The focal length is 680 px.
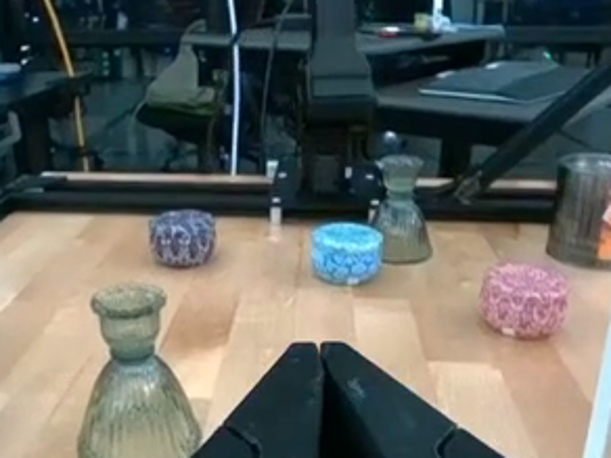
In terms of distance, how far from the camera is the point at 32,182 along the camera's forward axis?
830 millimetres

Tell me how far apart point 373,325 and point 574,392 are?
14.9 centimetres

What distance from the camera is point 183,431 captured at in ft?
1.190

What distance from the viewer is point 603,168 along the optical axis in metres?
0.645

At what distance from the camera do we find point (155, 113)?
3.158m

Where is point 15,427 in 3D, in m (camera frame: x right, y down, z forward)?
(-0.175, 0.120, 0.390)

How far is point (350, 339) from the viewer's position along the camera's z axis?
509 mm

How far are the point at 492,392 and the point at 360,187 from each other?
34.7cm

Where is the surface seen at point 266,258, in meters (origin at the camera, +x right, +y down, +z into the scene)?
(-0.039, 0.029, 0.660)

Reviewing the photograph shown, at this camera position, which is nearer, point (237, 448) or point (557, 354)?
point (237, 448)

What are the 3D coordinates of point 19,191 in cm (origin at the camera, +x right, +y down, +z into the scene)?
(-34.5, -4.6, 79.2)

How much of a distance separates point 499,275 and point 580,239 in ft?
0.553

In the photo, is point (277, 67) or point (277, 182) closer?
point (277, 182)

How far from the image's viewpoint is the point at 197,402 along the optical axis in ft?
1.397

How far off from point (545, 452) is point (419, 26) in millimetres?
1314

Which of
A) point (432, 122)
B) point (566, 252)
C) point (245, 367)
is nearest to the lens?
point (245, 367)

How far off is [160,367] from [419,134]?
89.5 cm

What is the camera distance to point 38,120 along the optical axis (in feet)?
7.615

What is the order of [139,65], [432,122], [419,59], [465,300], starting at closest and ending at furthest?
1. [465,300]
2. [432,122]
3. [419,59]
4. [139,65]

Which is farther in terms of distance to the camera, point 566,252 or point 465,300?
point 566,252

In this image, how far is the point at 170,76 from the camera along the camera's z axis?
3392 millimetres

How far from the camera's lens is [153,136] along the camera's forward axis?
342.8 centimetres

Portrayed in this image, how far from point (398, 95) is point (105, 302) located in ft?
3.121
